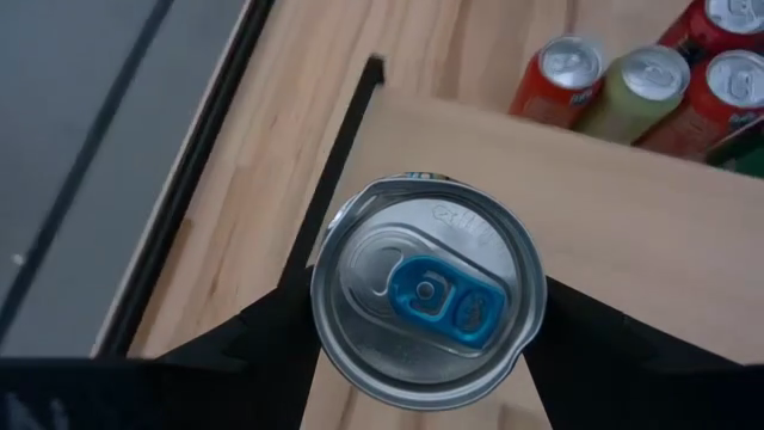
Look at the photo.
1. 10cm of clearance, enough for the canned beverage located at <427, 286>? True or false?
True
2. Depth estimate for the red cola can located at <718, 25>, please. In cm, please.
Roughly 32.5cm
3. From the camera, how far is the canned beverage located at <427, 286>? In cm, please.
Roughly 8.6cm
